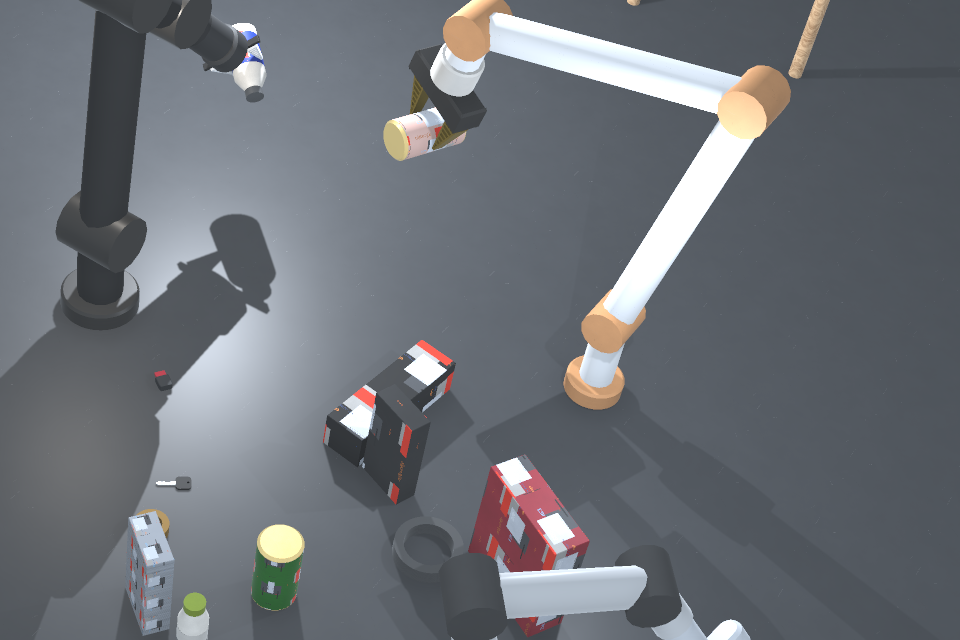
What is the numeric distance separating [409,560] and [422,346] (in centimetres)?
40.0

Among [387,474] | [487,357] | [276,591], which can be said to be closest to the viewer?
[276,591]

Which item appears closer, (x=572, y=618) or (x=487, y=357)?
(x=572, y=618)

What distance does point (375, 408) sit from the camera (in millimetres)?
2589

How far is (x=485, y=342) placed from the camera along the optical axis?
2925 mm

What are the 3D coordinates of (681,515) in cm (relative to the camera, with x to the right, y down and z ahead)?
(31.7, 30.7, 273.1)

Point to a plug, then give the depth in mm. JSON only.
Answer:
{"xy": [163, 381], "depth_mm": 2728}

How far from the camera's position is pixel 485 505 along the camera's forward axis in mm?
2519

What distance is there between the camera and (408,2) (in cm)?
357.5

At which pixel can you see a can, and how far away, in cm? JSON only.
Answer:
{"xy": [415, 134], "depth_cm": 272.4}

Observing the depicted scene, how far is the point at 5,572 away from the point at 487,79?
1462mm

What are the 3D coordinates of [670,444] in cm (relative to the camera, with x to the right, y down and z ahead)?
(31.0, 20.3, 283.4)

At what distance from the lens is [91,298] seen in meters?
2.78

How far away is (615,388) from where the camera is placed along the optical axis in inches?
112.30

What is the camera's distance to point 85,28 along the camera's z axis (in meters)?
3.33

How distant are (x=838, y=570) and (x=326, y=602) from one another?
80.5 centimetres

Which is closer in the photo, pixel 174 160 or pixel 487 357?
pixel 487 357

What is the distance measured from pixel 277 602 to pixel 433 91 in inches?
31.89

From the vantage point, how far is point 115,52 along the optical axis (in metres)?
2.47
